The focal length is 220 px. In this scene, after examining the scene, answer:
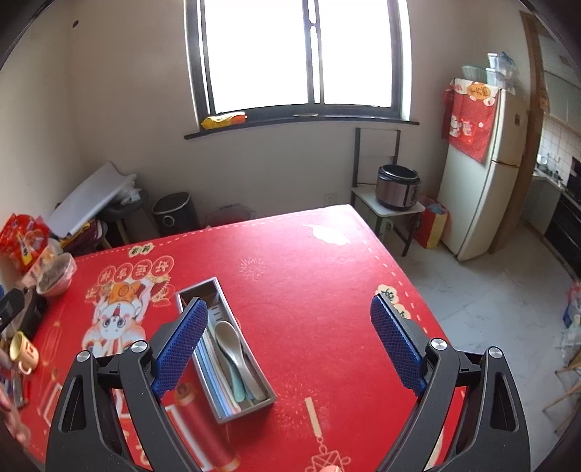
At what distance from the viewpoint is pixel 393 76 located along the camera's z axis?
45.58 inches

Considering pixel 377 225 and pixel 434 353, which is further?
pixel 377 225

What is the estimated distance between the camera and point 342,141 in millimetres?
1289

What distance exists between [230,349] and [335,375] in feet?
0.584

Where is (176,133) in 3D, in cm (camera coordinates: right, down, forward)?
(-62.1, -60.9, 105.8)

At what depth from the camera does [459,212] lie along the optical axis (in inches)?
51.81

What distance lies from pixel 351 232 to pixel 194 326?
55.9 centimetres

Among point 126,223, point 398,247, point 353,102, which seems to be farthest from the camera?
point 398,247

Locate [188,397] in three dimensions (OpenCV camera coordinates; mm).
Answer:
(-165, 265, 286)

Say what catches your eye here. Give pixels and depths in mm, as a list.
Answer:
- spoons (232,348): 331 mm

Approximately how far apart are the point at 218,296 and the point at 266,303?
0.361 ft

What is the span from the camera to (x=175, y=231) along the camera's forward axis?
45.23 inches

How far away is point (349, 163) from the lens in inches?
54.87

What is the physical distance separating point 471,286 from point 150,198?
7.575 feet

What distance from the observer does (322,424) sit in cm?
25.0

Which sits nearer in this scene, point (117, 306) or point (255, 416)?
point (255, 416)

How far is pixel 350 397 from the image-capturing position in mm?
281

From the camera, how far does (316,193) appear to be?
1.482m
